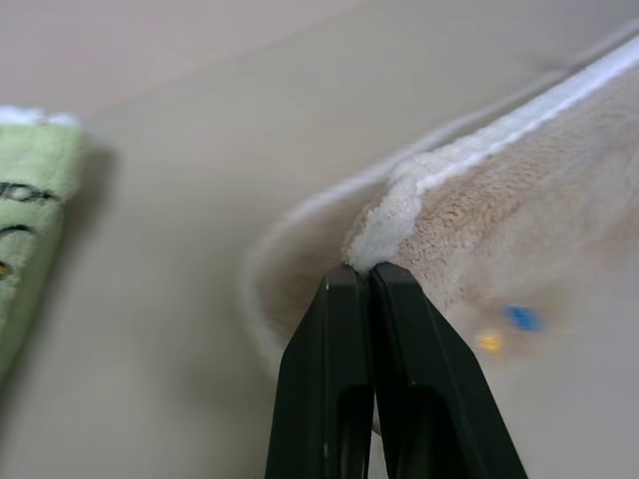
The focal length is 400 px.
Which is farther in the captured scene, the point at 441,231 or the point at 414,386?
the point at 441,231

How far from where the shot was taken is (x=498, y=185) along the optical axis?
120mm

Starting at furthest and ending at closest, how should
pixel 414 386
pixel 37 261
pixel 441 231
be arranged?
1. pixel 37 261
2. pixel 441 231
3. pixel 414 386

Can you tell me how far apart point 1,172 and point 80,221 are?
1.36 inches

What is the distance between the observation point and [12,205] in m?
0.155

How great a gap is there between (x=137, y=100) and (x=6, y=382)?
0.161 metres

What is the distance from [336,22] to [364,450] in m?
0.291

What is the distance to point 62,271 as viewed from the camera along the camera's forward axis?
0.165 meters

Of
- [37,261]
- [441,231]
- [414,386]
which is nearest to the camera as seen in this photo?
[414,386]

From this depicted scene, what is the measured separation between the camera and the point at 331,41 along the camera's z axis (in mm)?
271

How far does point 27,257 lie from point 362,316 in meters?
0.144

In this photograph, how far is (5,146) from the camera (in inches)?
6.50

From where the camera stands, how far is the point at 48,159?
16.6 cm

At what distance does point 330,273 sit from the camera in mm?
84

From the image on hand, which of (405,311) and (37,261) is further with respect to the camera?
(37,261)

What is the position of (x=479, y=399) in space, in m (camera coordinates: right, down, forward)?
(0.025, 0.025, 0.060)

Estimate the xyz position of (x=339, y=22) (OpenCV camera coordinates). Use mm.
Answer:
(15, -159, 283)

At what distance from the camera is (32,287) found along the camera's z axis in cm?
15.4

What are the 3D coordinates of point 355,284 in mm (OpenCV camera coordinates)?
(7, 9, 78)

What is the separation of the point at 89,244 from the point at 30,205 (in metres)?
0.027

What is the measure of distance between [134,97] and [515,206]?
21.5cm

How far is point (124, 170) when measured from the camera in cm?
19.8
